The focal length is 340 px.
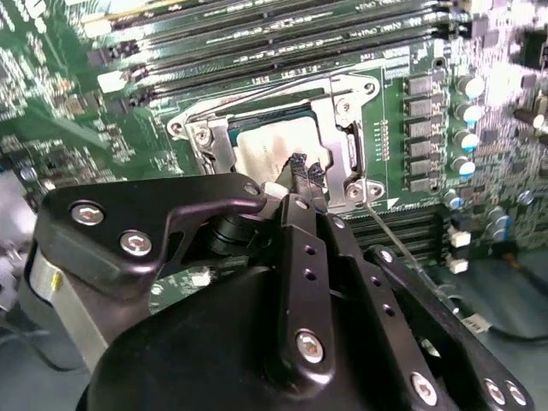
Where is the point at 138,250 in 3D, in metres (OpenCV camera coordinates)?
(-0.027, 0.010, 0.069)

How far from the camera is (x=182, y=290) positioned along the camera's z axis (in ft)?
0.746

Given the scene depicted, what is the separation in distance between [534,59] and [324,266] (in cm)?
13.9

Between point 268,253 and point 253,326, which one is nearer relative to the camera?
point 253,326

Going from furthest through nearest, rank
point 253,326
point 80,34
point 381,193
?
point 381,193 → point 80,34 → point 253,326

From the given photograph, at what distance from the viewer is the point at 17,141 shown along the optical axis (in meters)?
0.172

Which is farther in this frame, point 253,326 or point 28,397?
point 28,397

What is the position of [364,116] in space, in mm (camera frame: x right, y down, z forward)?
(44, -42, 164)

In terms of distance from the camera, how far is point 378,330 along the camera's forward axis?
0.249 feet

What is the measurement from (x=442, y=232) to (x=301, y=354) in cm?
15.3

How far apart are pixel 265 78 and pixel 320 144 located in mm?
40

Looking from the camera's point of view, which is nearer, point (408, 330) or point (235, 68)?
point (408, 330)

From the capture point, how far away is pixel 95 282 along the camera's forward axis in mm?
68

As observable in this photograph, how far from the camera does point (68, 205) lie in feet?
0.230

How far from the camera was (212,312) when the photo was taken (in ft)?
0.224

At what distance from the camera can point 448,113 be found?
0.163m

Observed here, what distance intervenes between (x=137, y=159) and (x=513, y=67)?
7.31 inches

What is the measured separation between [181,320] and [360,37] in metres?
0.136

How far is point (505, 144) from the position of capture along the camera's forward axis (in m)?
0.171

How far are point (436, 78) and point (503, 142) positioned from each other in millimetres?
53

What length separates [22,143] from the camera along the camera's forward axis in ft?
0.568

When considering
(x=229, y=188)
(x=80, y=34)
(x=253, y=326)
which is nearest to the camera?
(x=253, y=326)

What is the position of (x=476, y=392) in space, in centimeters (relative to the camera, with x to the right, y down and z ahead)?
(4.6, 4.3, 7.6)
